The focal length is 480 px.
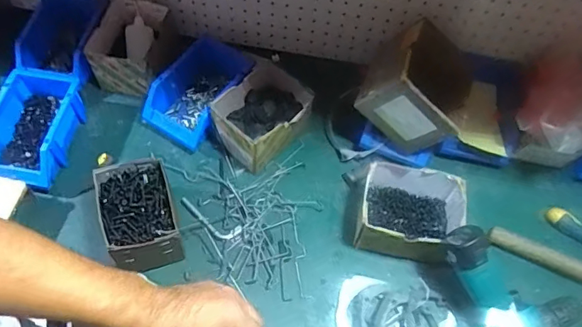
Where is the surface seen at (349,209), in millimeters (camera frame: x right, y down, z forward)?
(97, 76, 800)

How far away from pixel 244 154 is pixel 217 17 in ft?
0.97

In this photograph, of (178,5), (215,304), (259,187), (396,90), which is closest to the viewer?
(215,304)

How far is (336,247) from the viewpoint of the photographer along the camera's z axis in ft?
2.53

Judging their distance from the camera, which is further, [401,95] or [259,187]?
[259,187]

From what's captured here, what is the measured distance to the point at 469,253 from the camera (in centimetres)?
62.8

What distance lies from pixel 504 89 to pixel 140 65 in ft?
2.19

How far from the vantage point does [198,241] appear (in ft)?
2.48

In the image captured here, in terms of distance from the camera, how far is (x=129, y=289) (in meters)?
0.45

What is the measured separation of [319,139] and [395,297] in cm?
30.2

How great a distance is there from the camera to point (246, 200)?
2.593 feet

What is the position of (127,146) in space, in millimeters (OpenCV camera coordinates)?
(-283, -30, 836)

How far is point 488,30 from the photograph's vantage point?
0.83 m

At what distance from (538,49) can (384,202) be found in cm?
38.8

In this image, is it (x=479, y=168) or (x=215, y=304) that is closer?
(x=215, y=304)

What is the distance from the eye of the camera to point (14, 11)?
939 millimetres

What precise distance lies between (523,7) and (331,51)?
0.34 m

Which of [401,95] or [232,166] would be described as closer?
[401,95]

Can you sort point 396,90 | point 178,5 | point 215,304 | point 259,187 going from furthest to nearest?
point 178,5, point 259,187, point 396,90, point 215,304

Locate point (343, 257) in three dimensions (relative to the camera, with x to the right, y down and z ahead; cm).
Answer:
(8.3, 14.8, 76.4)

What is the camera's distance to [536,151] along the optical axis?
80.3cm

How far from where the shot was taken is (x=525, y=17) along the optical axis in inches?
31.13

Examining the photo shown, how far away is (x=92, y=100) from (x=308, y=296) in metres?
0.52
